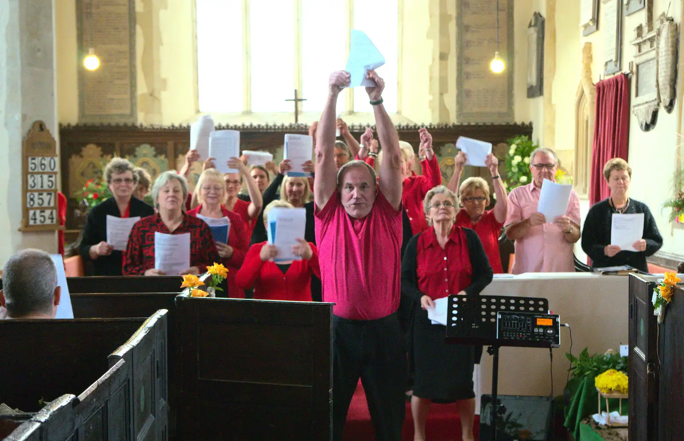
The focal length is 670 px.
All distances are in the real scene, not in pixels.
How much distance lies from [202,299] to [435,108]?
834 cm

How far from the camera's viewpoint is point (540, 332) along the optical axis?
2.97 meters

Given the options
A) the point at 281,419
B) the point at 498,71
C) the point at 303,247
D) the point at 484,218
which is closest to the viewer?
the point at 281,419

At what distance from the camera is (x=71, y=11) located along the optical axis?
10.0 m

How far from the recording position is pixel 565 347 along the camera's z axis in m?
4.12

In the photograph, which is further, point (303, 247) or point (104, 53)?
point (104, 53)

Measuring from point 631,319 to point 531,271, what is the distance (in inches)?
65.6

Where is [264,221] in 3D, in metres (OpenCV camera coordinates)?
(-0.48, 0.01, 4.16)

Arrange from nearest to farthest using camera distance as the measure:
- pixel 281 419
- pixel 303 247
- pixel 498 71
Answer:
pixel 281 419 < pixel 303 247 < pixel 498 71

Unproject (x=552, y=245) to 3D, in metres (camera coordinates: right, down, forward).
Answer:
(1.44, 0.17, 4.61)

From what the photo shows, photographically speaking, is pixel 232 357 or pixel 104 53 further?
pixel 104 53

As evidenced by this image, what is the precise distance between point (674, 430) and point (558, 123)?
7410 mm

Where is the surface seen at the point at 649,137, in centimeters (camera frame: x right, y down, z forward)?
(293, -79, 639)

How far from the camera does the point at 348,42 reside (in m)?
10.8

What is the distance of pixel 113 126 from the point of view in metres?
10.0

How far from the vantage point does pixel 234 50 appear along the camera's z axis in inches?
428

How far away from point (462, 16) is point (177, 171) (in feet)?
16.2

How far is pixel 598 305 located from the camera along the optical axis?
413cm

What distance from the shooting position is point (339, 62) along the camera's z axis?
35.9 feet

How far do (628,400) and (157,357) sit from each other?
2241 millimetres

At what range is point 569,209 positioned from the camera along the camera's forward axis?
180 inches

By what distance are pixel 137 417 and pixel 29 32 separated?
533cm

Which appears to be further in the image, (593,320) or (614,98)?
(614,98)
